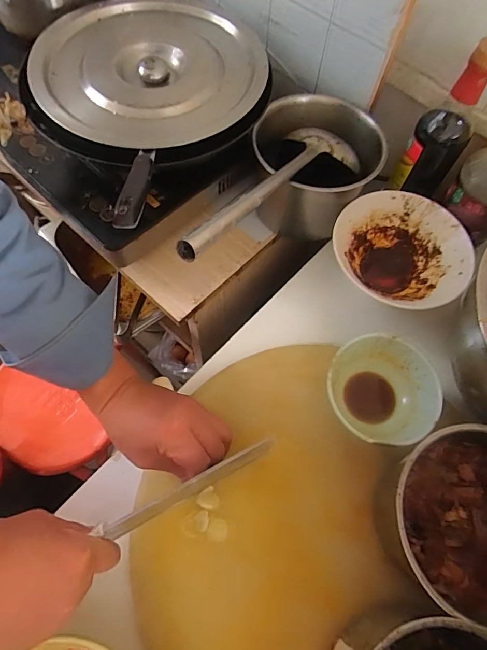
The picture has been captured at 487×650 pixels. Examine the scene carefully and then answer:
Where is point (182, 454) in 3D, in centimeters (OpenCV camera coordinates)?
(-5.5, 11.6, 35.2)

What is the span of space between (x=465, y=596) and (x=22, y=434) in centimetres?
71.1

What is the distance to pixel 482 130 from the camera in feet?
1.601

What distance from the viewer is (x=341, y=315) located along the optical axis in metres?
0.504

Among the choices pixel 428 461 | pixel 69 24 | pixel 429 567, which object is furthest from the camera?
pixel 69 24

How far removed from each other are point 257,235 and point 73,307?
0.989 feet

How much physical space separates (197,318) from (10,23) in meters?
0.498

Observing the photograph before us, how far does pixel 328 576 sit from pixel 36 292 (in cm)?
38.2

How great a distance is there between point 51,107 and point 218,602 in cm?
55.9

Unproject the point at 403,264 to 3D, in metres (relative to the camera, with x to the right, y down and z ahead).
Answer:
(0.220, -0.084, 0.536)

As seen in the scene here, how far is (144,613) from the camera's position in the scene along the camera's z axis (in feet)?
1.216

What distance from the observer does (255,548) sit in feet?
1.306

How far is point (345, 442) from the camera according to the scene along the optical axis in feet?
1.454

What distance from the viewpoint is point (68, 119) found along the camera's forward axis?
451 millimetres

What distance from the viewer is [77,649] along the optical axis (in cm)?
33.1

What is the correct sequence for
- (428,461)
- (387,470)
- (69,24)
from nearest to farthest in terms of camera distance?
(428,461) < (387,470) < (69,24)

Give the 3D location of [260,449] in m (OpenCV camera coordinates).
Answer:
(0.018, 0.129, 0.405)

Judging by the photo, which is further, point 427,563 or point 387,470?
point 387,470

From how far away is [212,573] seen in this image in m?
0.384

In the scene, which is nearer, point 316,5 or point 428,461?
point 428,461

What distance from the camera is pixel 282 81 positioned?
58.3 cm

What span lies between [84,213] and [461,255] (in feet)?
1.571

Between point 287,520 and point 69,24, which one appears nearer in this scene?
point 287,520
